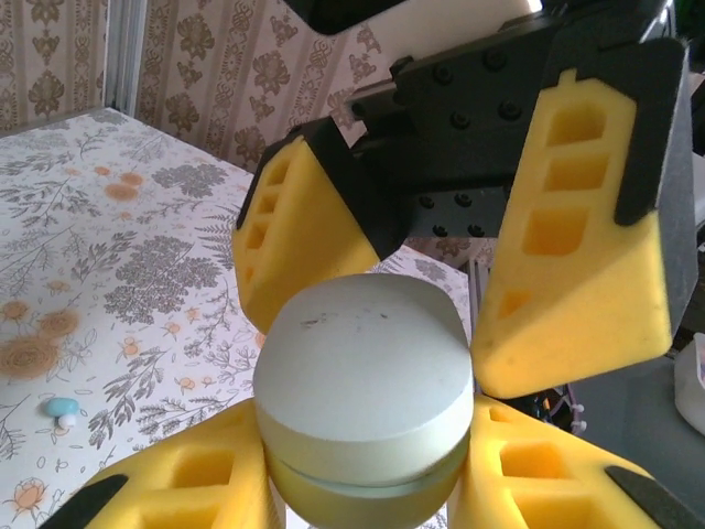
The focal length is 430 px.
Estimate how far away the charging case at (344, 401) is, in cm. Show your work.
True span ~ 3.5 cm
Edges: (256, 401), (472, 401)
Span in the image = 472 - 256 = 216 px
Depth = focal length * true span / span in the image = 430 * 3.5 / 216 = 7.0 cm
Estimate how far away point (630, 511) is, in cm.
6.0
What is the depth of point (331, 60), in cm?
70.1
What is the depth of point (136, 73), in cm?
77.1
